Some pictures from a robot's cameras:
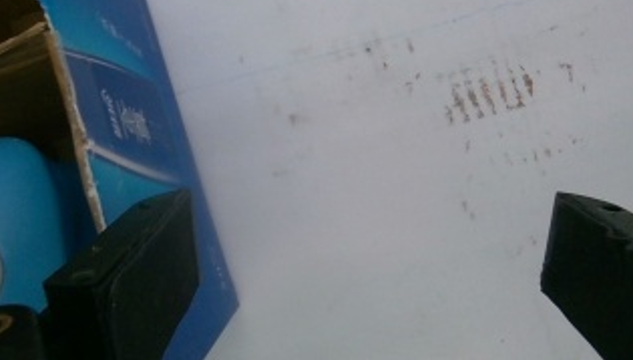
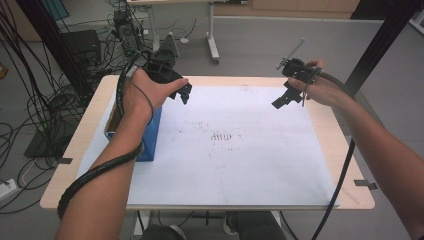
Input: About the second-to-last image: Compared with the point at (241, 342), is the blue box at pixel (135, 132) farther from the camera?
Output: no
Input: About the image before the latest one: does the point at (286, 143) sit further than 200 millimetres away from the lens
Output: yes
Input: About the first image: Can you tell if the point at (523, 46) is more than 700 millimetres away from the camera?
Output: no
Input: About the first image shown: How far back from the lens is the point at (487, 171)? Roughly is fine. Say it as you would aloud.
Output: three hundred twenty-eight millimetres
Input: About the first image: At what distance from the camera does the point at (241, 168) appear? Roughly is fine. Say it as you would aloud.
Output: three hundred twenty-four millimetres
